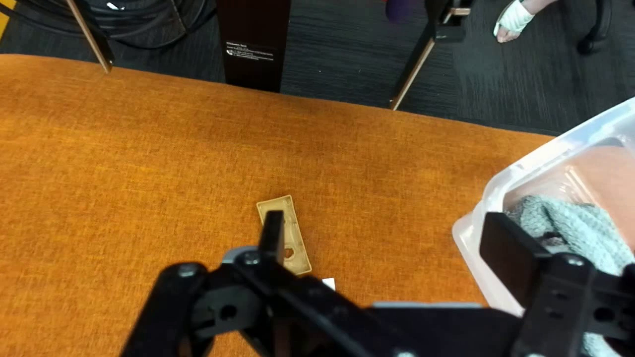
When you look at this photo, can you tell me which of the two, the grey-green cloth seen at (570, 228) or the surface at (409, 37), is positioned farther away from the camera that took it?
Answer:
That's the surface at (409, 37).
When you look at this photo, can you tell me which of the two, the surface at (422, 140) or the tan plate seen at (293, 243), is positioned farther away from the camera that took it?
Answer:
The farther one is the surface at (422, 140).
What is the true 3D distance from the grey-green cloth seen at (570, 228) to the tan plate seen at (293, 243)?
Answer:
Just about 12.1 inches.
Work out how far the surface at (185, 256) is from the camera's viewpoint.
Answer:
That's 15.9 inches.
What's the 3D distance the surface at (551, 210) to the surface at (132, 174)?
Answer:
Just about 18.9 inches.
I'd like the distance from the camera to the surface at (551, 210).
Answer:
Around 16.3 inches.
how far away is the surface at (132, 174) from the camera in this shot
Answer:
16.5 inches or so.
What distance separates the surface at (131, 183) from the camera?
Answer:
It's roughly 16.4 inches from the lens.
